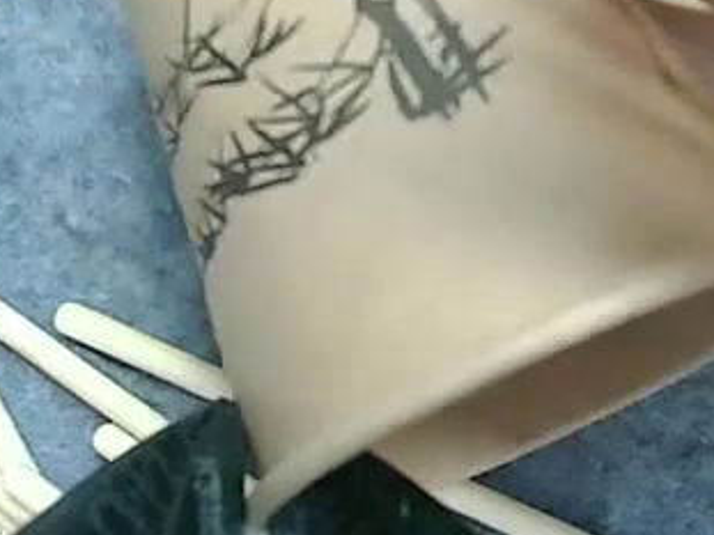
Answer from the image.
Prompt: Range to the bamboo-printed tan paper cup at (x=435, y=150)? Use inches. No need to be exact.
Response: 4 in

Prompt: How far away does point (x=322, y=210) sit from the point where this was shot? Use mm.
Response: 106 mm

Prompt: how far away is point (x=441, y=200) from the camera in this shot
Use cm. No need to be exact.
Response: 10 cm

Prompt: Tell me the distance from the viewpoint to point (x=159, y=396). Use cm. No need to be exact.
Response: 18 cm

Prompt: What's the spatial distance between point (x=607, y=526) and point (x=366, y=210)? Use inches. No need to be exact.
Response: 4 in

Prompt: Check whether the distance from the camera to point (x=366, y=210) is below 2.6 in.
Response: no

